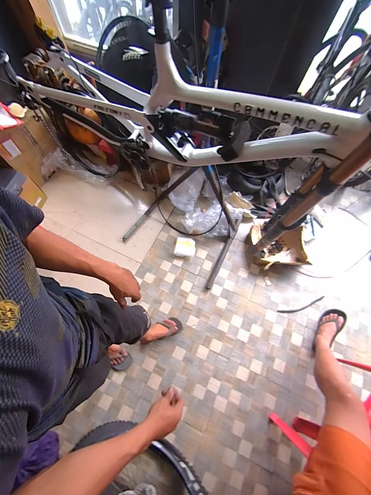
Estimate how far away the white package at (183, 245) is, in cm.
152.3
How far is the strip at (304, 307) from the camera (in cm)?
141.6
